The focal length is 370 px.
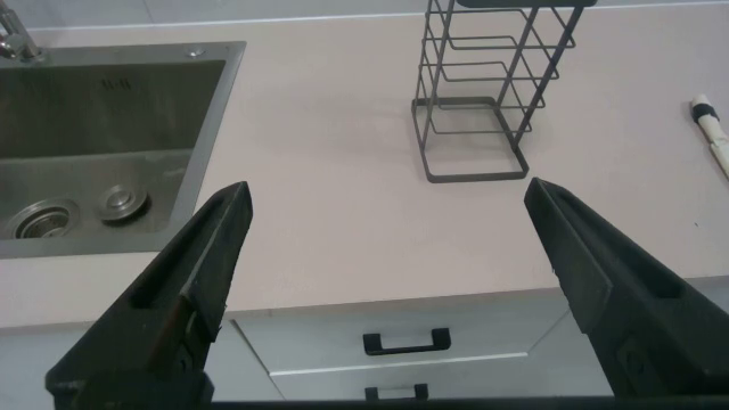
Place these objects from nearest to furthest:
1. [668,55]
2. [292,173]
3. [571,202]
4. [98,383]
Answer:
[98,383]
[571,202]
[292,173]
[668,55]

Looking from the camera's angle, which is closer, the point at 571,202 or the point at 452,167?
the point at 571,202

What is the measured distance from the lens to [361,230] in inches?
15.25

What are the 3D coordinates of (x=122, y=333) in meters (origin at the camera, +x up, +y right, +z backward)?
(-0.024, -0.046, -0.070)

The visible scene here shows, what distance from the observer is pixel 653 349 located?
71mm

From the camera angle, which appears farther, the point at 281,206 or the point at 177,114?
the point at 177,114

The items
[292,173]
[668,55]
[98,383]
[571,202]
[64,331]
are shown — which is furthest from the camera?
[668,55]

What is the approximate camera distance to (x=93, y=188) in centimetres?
67.3

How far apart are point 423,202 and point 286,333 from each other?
20.5cm

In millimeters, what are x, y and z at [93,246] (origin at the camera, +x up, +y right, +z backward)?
(-38, -273, -374)

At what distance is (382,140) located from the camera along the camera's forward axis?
480 mm

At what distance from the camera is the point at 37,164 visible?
2.306 feet

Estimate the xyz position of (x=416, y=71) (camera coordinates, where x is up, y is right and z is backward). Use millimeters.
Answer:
(221, 87, -592)

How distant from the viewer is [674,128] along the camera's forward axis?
0.508m

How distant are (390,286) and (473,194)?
0.153 metres

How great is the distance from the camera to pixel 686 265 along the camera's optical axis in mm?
365

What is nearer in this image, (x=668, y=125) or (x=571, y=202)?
(x=571, y=202)

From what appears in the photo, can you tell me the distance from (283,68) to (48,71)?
0.391 m

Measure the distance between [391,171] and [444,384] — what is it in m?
0.435

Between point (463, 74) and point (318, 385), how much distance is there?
1.779 feet

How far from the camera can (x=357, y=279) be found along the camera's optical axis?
0.351m

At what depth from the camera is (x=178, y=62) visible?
612 millimetres

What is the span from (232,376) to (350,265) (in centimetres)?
28.0
